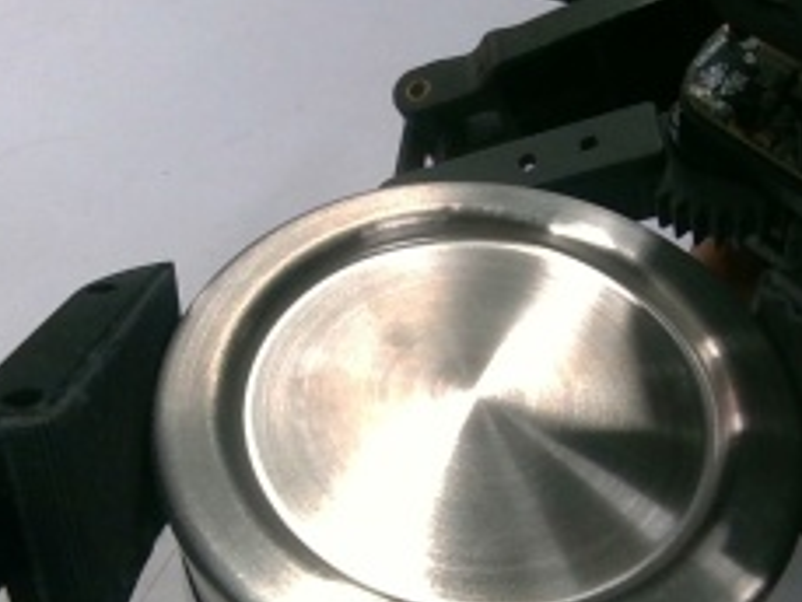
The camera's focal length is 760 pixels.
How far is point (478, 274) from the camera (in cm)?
9.5
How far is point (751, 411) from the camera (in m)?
0.085
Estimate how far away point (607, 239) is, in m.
0.097
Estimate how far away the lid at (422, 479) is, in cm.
8.0
